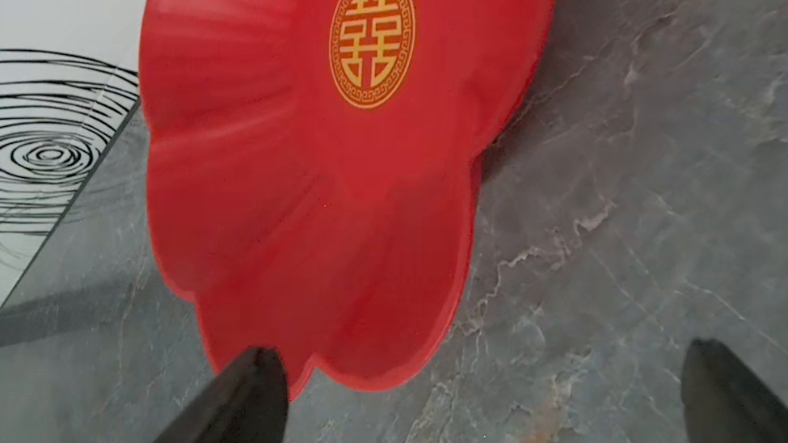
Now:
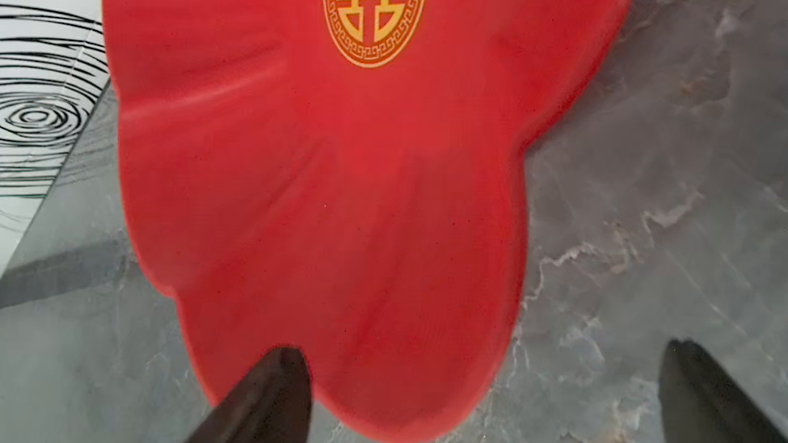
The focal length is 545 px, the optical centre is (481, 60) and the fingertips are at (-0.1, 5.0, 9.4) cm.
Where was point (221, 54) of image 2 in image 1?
[241, 95]
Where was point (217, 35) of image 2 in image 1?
[239, 79]
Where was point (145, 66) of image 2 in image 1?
[175, 105]
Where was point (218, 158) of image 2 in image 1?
[235, 184]
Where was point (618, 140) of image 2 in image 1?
[557, 164]
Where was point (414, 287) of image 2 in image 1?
[398, 280]
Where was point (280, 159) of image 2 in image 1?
[288, 183]
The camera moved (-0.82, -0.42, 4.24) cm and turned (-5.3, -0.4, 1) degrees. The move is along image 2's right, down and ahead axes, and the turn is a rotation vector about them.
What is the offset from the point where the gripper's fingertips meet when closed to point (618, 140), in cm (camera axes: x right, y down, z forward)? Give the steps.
Same point in image 1: (557, 164)
Lens distortion: small
With the camera's turn undone = (557, 164) rotated by (5.3, 0.4, -1) degrees = (561, 111)
Disparity in x = 561 − 618 = -57 px
Pixels from centre = 561 − 481 = 80 px
Depth = (focal length × move right − pixels from centre × move ahead) ÷ disparity = (545 × (-0.82) − 80 × 4.24) ÷ (-57) = (-446.9 − 339.2) ÷ (-57) = -786.1 ÷ (-57) = 13.8 cm
Right of the camera = (x − centre x) × depth ÷ focal length = (618 − 481) × 13.8 ÷ 545 = 3.5 cm
Down from the camera = (y − centre y) × depth ÷ focal length = (140 − 60) × 13.8 ÷ 545 = 2.0 cm
Offset = (right, down, depth) − fingertips = (3.5, 2.0, 13.8) − (-0.1, 5.0, 9.4) = (3.6, -3.0, 4.4) cm
If I closed now, would that point be between the fingertips? no
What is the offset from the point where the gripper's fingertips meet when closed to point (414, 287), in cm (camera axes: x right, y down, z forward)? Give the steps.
Same point in image 1: (398, 280)
Lens distortion: small
With the camera's turn undone = (398, 280) rotated by (5.3, 0.4, -1) degrees = (408, 224)
Disparity in y = 224 − 287 = -63 px
Pixels from centre = 224 − 60 = 164 px
Depth = (focal length × move down − pixels from centre × move ahead) ÷ disparity = (545 × (-0.42) − 164 × 4.24) ÷ (-63) = (-228.9 − 695.36) ÷ (-63) = -924.26 ÷ (-63) = 14.7 cm
Right of the camera ≈ -1.8 cm
Down from the camera ≈ 5.7 cm
Offset = (right, down, depth) − fingertips = (-1.8, 5.7, 14.7) − (-0.1, 5.0, 9.4) = (-1.7, 0.7, 5.3) cm
If I closed now, would that point be between the fingertips? no
